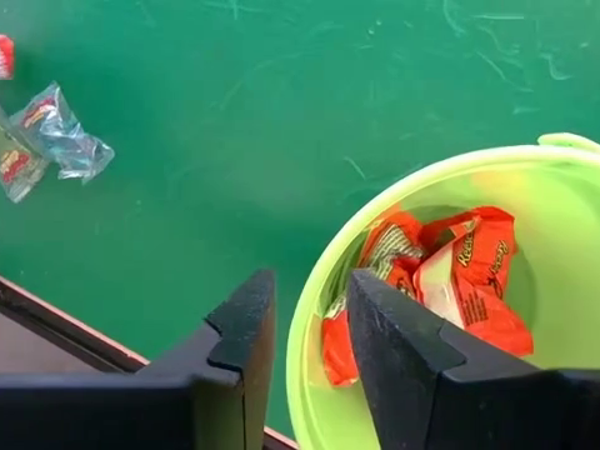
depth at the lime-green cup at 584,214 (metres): 0.158
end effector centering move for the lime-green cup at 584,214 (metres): 0.107 right and 0.003 up
